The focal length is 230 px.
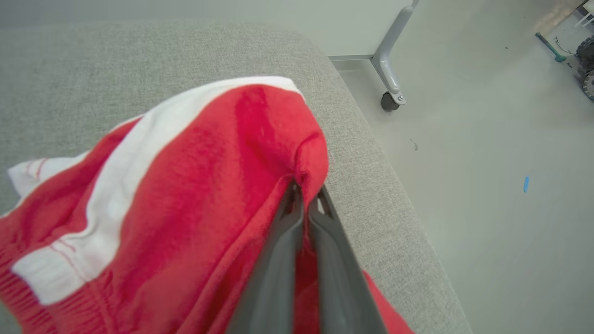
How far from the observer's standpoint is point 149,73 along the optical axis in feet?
0.594

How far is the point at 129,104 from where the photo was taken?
164 mm

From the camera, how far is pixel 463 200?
0.538 meters

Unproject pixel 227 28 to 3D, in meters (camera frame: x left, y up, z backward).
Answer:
(0.074, 0.146, -0.240)

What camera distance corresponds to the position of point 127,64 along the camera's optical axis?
18.0 centimetres

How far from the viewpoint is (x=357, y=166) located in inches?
7.30

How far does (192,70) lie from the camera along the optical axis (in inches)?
7.69

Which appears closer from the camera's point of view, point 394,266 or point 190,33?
point 394,266

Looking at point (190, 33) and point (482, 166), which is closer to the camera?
point (190, 33)

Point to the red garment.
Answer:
(195, 176)

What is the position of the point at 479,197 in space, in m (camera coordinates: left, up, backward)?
(-0.454, -0.077, -0.555)

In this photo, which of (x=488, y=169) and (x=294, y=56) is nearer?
(x=294, y=56)

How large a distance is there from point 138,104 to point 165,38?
0.082 metres

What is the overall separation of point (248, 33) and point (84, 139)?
0.186 m

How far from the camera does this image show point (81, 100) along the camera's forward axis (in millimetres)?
155

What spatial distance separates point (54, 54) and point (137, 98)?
79 mm

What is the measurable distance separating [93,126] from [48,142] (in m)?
0.026

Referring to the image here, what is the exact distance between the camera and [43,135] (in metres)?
0.137
